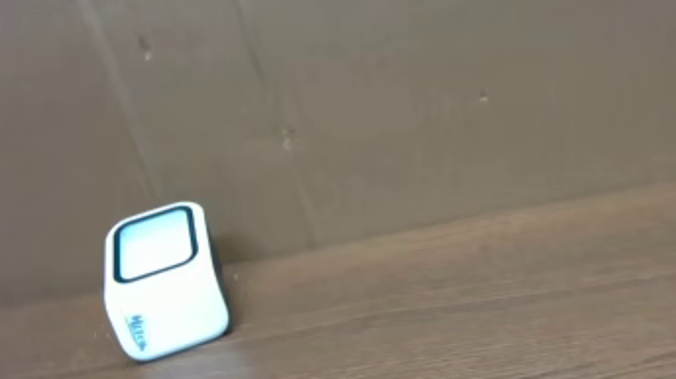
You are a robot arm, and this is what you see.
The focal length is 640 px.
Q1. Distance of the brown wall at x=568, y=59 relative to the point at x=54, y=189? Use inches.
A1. 20.7 inches

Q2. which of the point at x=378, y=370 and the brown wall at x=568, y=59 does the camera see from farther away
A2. The brown wall at x=568, y=59

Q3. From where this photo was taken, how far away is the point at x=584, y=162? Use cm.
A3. 58.5 centimetres

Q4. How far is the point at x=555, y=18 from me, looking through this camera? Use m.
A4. 0.545 metres

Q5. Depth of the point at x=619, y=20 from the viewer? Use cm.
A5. 53.6 centimetres

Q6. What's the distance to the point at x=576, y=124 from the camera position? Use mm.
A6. 574 millimetres

